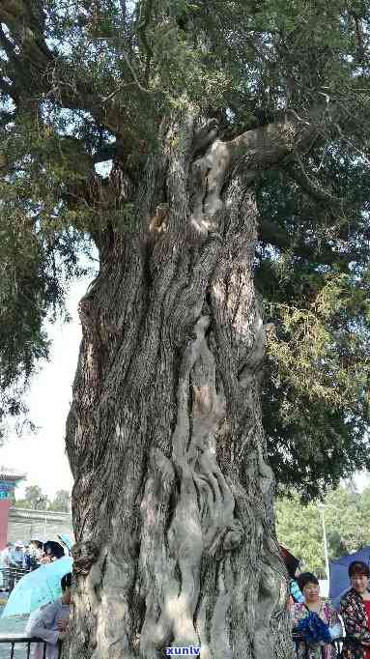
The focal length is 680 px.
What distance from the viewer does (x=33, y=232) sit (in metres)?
6.25

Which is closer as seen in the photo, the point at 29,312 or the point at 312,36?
the point at 312,36

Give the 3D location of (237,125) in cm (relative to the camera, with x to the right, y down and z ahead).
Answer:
(59, -231, 771)

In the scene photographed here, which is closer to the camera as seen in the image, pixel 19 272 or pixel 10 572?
pixel 19 272

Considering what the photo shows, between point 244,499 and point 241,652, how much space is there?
112 centimetres

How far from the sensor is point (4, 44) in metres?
6.97

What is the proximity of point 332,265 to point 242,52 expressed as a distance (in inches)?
129

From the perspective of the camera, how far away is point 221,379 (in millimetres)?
5840

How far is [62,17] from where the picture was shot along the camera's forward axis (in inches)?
254

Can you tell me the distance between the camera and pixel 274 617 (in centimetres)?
496

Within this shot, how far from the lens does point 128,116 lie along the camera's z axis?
6516mm

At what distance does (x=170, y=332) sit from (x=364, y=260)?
14.5ft

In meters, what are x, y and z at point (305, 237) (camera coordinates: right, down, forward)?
(1.72, -1.31, 9.73)

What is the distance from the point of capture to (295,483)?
11047mm

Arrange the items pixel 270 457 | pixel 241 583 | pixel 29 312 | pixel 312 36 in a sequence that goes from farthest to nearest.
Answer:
pixel 270 457, pixel 29 312, pixel 312 36, pixel 241 583

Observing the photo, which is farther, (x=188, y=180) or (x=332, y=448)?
(x=332, y=448)

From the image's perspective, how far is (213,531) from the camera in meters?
4.98

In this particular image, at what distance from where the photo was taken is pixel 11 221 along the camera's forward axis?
19.5 feet

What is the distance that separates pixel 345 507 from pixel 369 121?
2004 inches

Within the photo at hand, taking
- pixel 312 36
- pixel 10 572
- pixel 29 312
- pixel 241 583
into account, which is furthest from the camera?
pixel 10 572

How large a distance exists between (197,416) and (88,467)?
992mm

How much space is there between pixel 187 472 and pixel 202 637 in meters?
1.15

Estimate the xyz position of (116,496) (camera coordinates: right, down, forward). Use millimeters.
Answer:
(-520, 1263, 5176)
